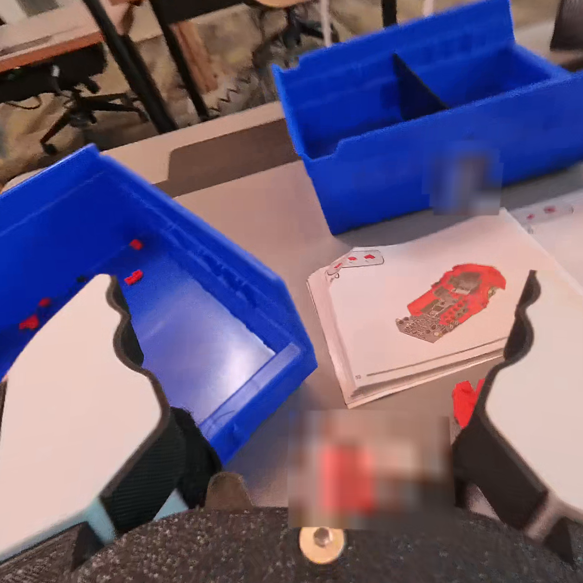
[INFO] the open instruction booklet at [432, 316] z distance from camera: 28.3 centimeters.
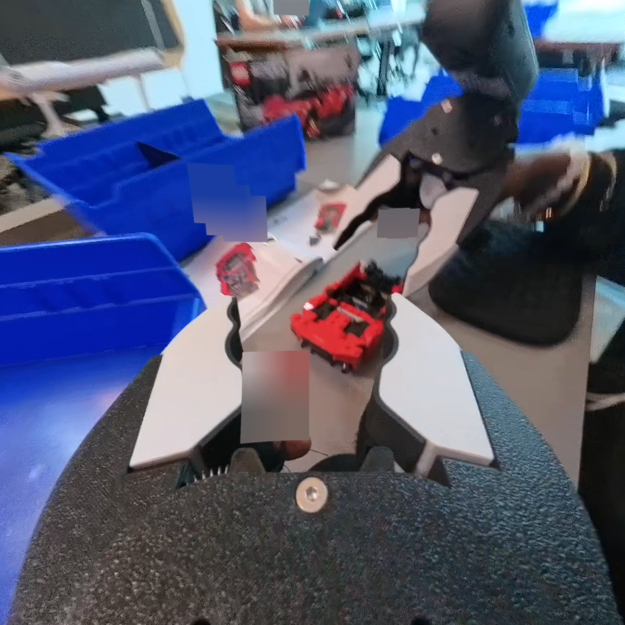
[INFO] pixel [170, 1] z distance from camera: 41.0 centimeters.
